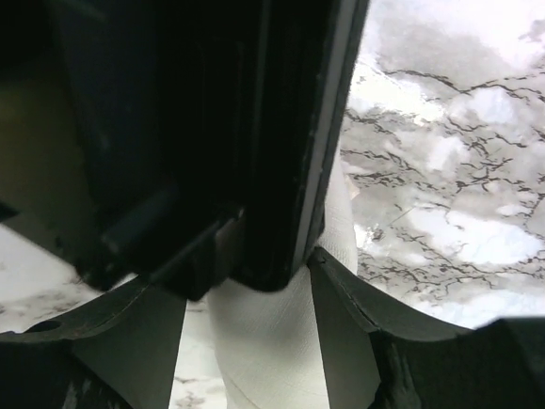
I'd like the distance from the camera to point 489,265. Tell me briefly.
Maybe 18.7 cm.

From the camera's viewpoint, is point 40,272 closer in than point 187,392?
Yes

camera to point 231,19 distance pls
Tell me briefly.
Close to 3.3 cm.

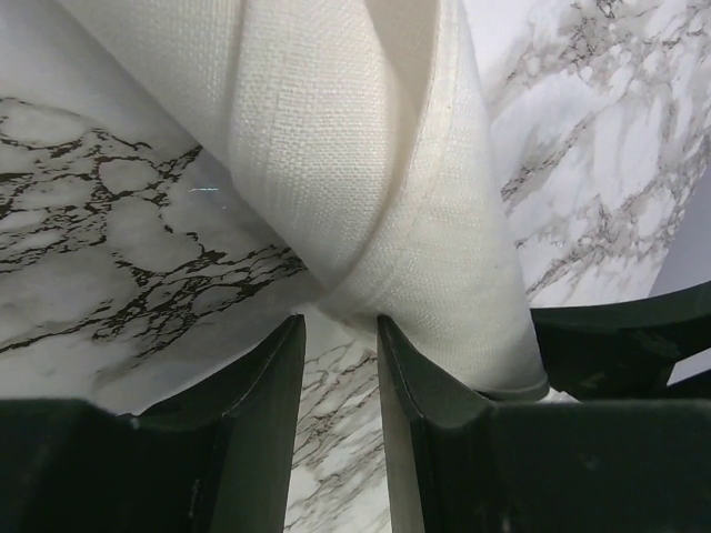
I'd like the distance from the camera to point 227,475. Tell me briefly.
Maybe 6.4 cm.

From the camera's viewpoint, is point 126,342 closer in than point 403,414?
No

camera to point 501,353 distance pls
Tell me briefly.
Close to 15.6 cm.

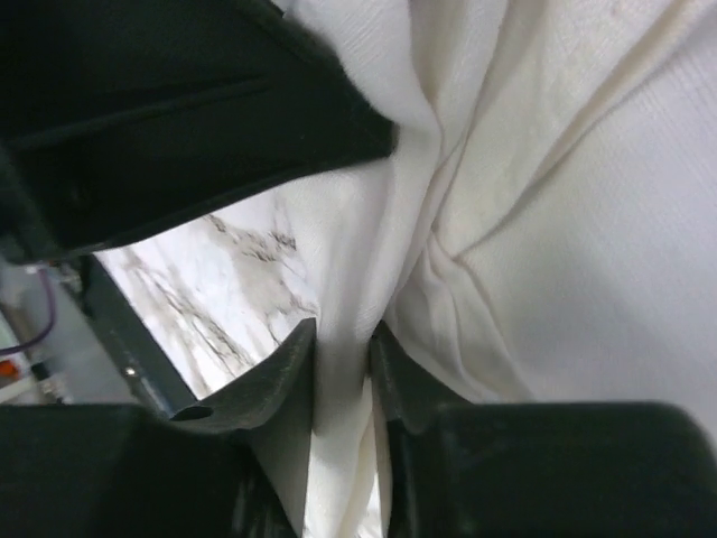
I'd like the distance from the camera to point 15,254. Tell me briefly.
Maybe 8.0 cm.

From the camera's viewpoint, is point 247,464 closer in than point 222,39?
Yes

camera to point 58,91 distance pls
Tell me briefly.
Close to 7.6 cm.

